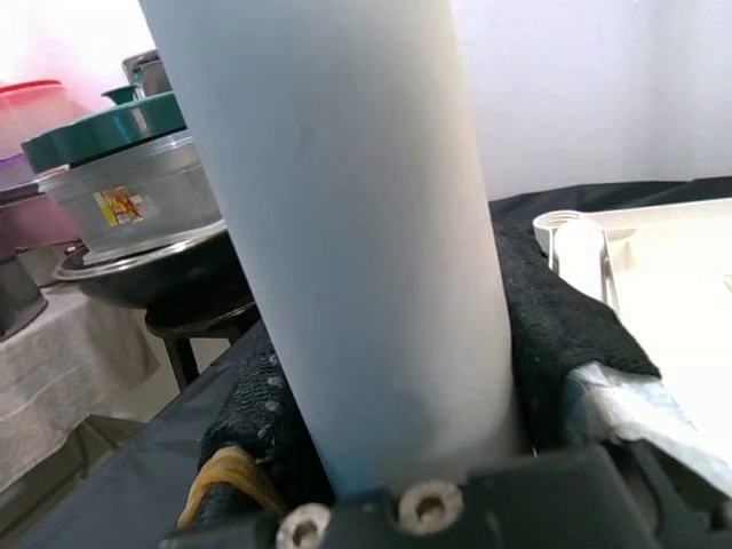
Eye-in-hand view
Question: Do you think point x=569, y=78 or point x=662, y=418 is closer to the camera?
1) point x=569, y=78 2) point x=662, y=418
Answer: 2

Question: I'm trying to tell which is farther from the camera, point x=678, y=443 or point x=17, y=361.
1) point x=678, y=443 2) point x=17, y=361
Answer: 2

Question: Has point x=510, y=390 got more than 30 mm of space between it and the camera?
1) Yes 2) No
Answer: 1

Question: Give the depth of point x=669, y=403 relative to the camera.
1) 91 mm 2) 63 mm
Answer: 2

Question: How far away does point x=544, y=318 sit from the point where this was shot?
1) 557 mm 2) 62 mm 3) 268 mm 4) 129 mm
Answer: 2

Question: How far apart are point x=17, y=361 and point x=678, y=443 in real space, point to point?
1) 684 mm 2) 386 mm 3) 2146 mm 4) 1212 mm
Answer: 1

